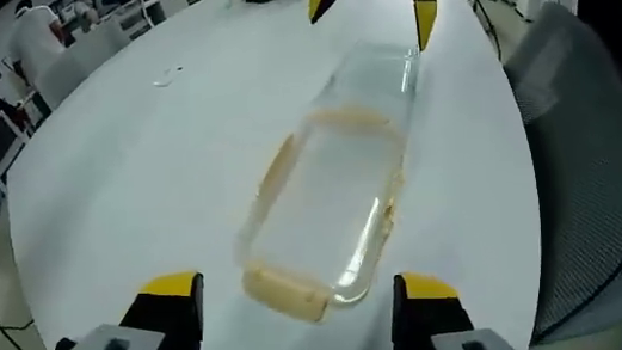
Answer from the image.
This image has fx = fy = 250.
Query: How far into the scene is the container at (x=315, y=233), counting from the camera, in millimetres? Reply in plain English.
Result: Relative to the camera, the container at (x=315, y=233) sits at a depth of 193mm.
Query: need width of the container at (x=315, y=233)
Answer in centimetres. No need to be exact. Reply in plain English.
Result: Edge to edge, the container at (x=315, y=233) spans 12cm.
